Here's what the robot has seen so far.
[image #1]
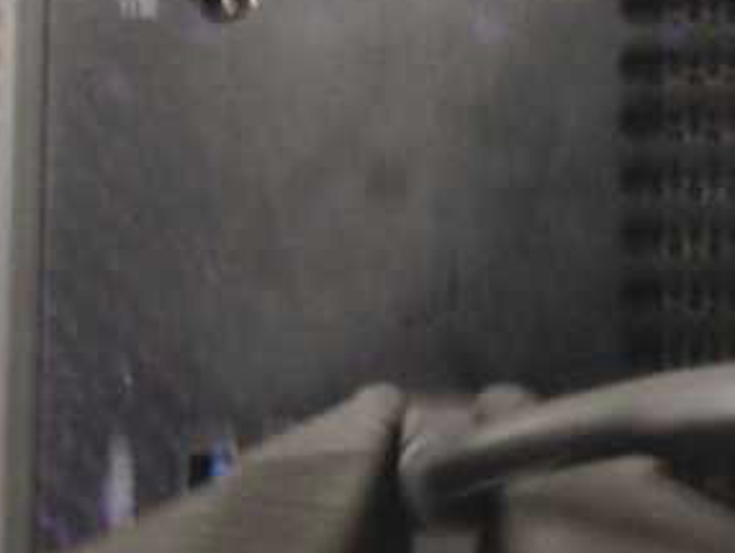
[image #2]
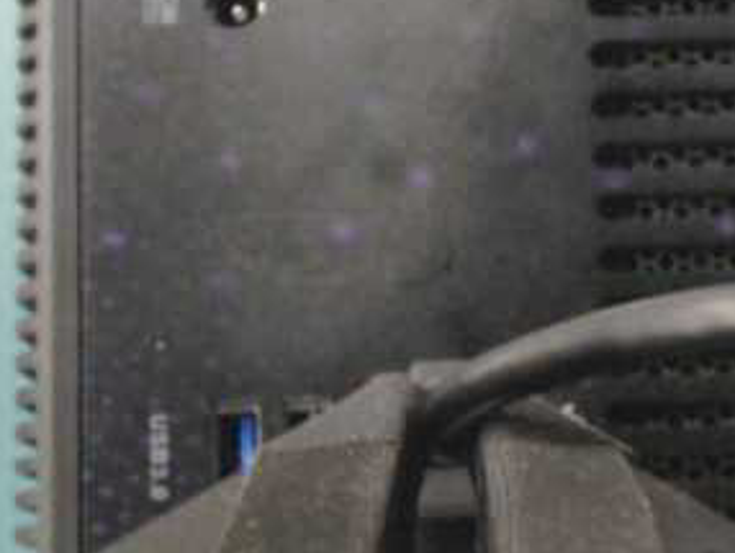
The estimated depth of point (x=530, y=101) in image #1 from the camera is 17.5 cm.
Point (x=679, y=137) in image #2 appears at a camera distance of 19.6 cm.
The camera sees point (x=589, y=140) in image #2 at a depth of 19.6 cm.
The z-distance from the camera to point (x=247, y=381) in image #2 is 19.3 cm.
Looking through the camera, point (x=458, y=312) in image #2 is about 19.4 cm away.
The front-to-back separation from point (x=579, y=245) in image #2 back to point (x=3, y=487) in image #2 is 17.4 cm.
